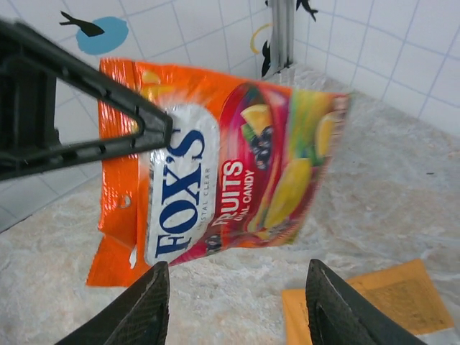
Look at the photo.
<question>If the gripper moves 100 millimeters in the direction it points, is it still short of the packet at (233, 181), or not?
(a) No
(b) Yes</question>
<answer>(a)</answer>
<question>How should I move — left/right, up/down — so the gripper aims at the packet at (233, 181)? No need to be exact.</question>
<answer>2 millimeters left, then 2 millimeters up</answer>
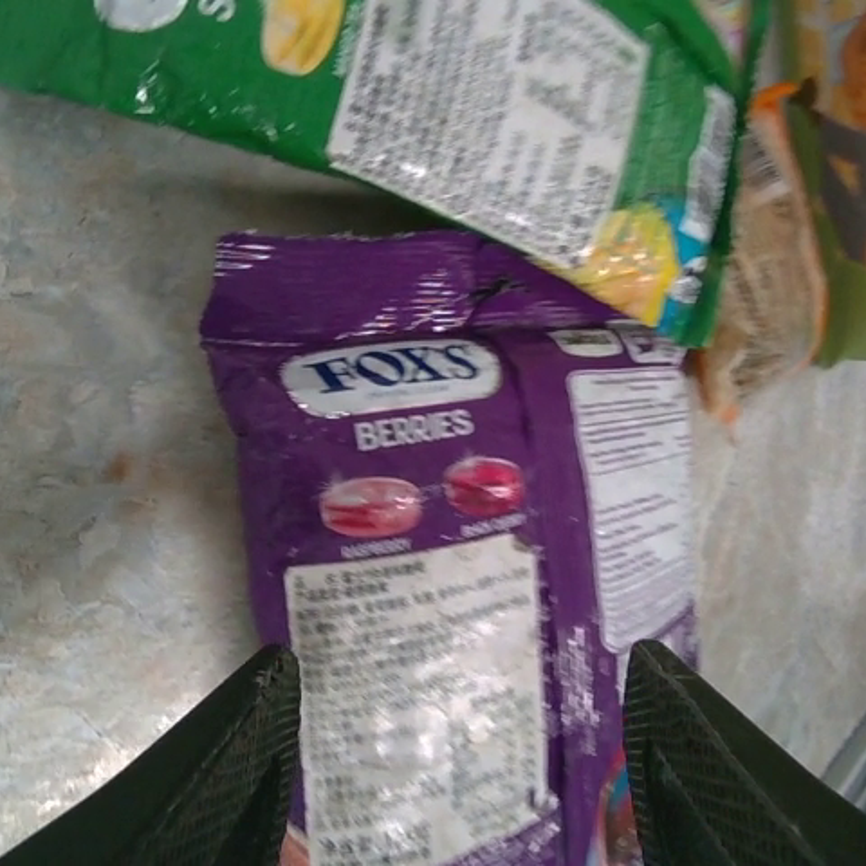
<question>If the gripper moves 150 millimeters in the direction it points, is it still short of the green packet at (565, 127), or not?
(a) Yes
(b) No</question>
<answer>(b)</answer>
<question>How should I move — left/right, up/down — so the gripper aims at the green packet at (565, 127)?
(a) 20 millimeters right, then 64 millimeters up
(b) 20 millimeters right, then 64 millimeters down</question>
<answer>(a)</answer>
